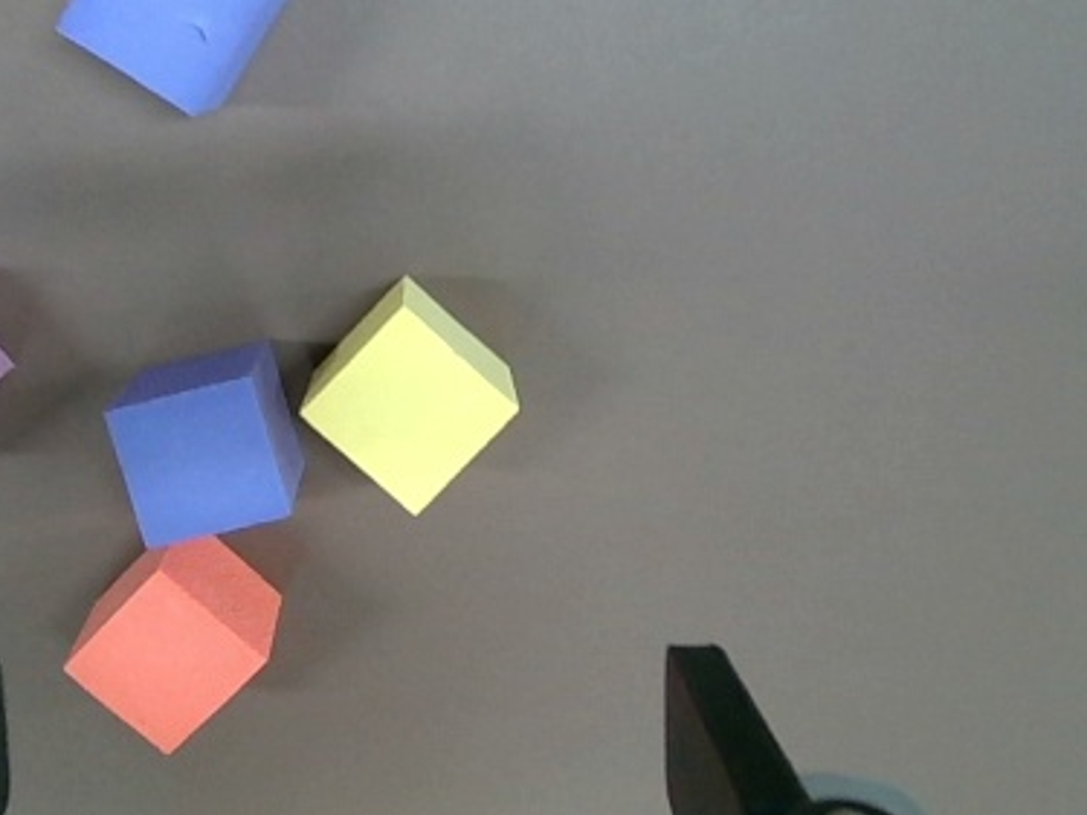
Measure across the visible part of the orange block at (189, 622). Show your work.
Real size ≈ 8.0 cm
Endpoints: (112, 710), (243, 562)
Size in pixels = √((243 - 112)² + (710 - 562)²) = 198 px
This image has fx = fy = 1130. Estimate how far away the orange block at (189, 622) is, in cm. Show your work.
Distance from the camera = focal length × real size / size in pixels = 1130 × 8.0 / 198 = 45.7 cm
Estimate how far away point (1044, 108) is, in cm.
46.7
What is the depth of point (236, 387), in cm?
43.7
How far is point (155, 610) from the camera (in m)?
0.452
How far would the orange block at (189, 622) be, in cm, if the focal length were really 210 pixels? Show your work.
Distance from the camera = focal length × real size / size in pixels = 210 × 8.0 / 198 = 8.5 cm
